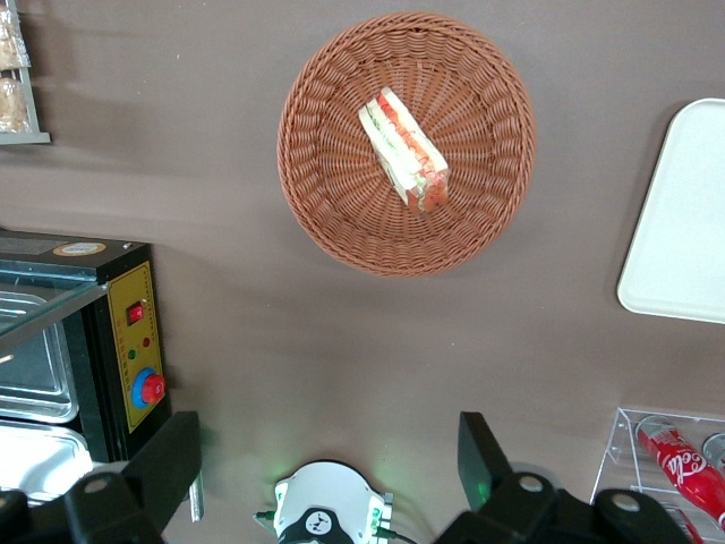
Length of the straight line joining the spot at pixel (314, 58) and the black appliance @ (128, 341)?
0.44 metres.
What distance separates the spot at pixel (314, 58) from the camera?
0.48 metres.
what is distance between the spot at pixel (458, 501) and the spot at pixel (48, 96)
0.86 metres.
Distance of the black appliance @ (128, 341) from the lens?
0.59 metres.
